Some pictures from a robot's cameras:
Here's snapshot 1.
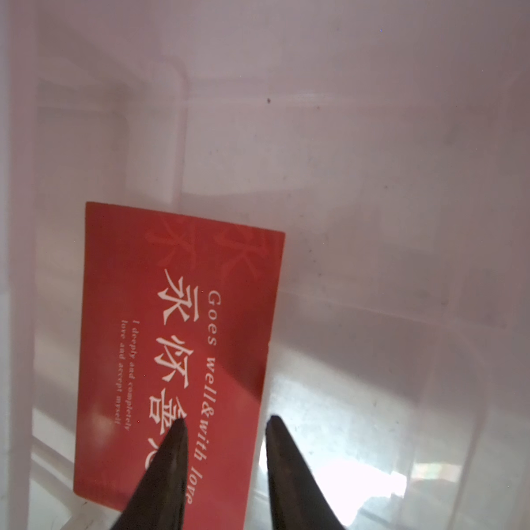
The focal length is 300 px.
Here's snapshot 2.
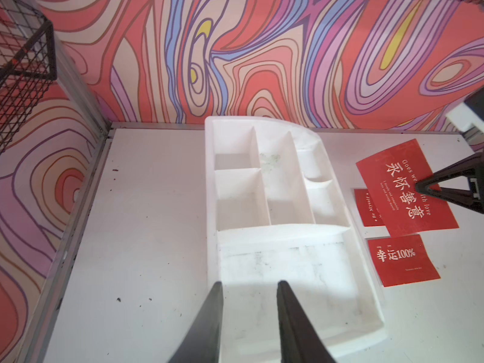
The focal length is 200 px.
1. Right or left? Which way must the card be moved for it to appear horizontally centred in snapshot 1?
Right
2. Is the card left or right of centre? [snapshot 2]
Right
